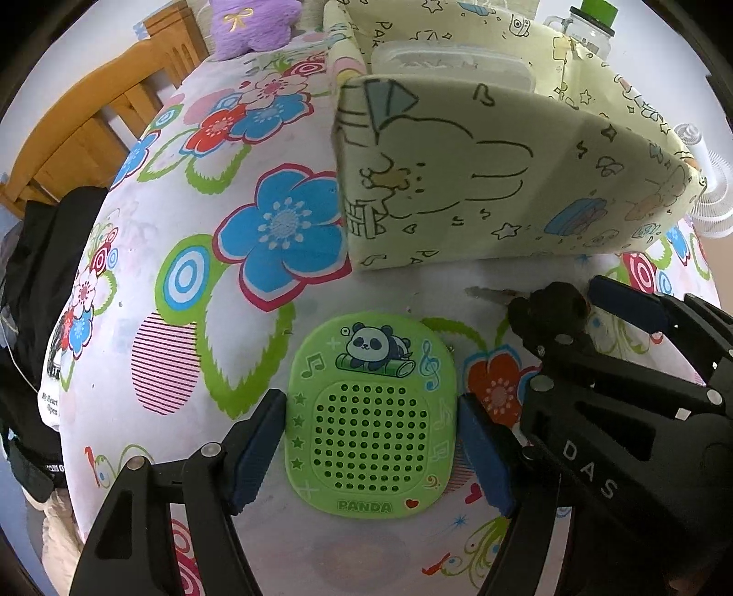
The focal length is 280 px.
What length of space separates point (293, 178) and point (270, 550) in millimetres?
209

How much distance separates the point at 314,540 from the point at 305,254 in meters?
0.14

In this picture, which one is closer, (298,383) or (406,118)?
(406,118)

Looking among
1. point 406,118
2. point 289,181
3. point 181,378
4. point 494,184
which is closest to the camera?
point 406,118

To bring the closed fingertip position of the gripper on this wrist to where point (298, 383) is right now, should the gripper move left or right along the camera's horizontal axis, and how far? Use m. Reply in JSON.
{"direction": "left", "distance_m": 0.030}

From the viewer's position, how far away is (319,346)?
0.12 metres

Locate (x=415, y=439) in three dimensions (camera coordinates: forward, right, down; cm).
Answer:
(10.6, 1.9, 4.8)

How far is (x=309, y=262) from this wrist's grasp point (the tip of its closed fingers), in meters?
0.07

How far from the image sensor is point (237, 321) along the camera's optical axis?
0.13m

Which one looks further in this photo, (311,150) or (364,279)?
(311,150)

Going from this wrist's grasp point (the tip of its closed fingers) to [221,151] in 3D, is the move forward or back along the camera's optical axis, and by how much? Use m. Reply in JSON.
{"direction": "forward", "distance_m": 0.035}

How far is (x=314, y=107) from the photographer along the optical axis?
0.576 feet

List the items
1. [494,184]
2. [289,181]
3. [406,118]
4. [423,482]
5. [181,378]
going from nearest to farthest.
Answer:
1. [406,118]
2. [494,184]
3. [423,482]
4. [181,378]
5. [289,181]

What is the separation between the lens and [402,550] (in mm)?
100

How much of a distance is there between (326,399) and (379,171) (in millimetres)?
86

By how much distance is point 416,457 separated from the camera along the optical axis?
0.10 m

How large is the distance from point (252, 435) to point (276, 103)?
24.9cm

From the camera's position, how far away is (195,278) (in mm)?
137

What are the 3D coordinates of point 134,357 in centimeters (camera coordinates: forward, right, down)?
(12.5, -14.3, 2.3)

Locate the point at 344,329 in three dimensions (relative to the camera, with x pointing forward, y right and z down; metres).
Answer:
(0.118, -0.011, 0.004)

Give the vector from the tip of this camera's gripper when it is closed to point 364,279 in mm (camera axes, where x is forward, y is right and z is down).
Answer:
(4, -2, -54)

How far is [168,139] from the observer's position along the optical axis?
179 mm

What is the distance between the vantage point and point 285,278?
135 mm

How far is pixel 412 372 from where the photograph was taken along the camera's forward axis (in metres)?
0.11

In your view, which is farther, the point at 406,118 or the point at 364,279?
the point at 364,279

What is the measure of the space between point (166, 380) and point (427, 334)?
0.451 ft

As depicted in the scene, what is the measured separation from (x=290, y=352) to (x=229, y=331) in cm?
3.5
